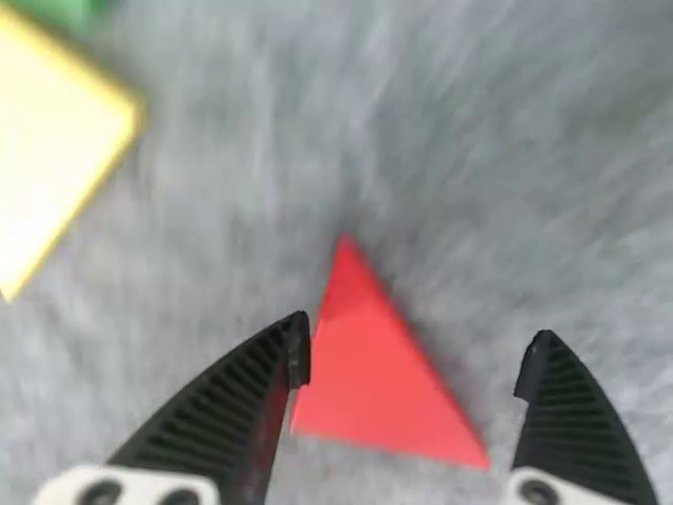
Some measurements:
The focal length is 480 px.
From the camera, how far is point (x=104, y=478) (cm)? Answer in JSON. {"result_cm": 7.3}
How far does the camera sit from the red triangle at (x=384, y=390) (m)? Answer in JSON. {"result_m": 0.153}
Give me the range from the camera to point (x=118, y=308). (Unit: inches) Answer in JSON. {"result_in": 5.7}
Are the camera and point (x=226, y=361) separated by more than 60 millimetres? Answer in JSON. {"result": true}
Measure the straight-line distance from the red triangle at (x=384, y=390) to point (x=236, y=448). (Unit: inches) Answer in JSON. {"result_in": 3.0}
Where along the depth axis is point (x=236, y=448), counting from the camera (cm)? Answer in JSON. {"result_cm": 8.4}
